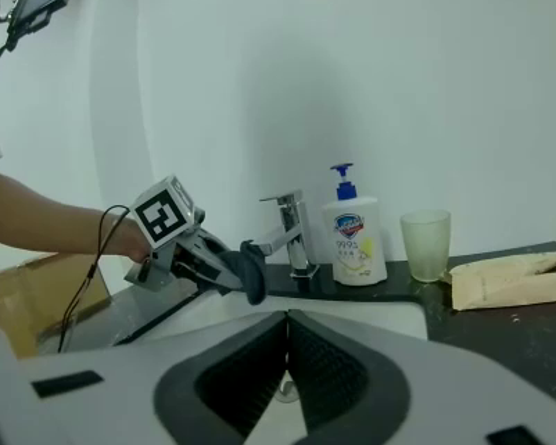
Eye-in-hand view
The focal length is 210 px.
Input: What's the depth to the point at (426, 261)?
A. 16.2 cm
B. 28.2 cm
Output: B
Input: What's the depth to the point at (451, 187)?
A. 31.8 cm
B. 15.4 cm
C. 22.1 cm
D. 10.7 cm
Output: A
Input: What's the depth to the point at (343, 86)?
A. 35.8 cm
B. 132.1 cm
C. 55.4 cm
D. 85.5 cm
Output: A
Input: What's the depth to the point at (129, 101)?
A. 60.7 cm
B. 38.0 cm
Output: A
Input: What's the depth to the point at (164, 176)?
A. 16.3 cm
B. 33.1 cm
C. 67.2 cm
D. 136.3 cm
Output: C
